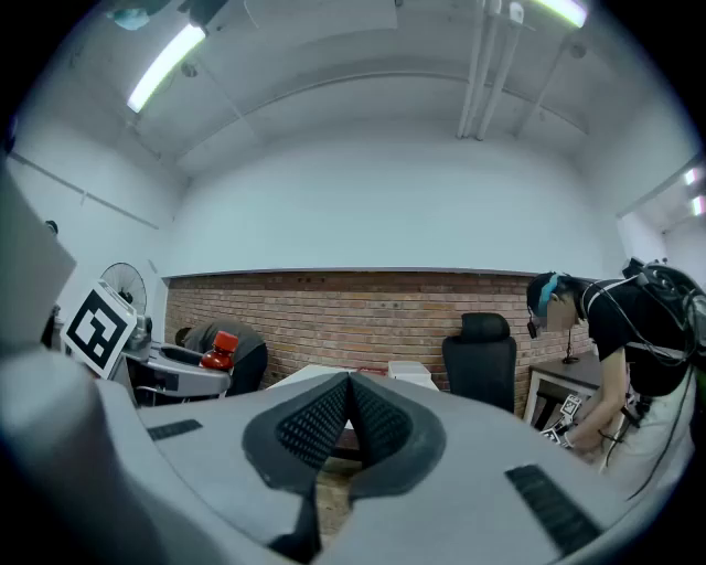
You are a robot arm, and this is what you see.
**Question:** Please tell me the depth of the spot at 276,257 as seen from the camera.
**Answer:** Depth: 114.3 centimeters.

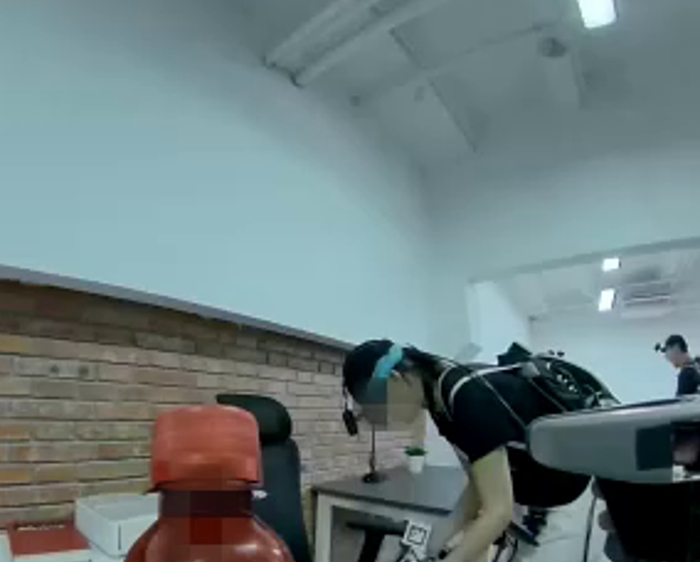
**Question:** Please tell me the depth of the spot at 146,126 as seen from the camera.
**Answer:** Depth: 105.6 centimeters.

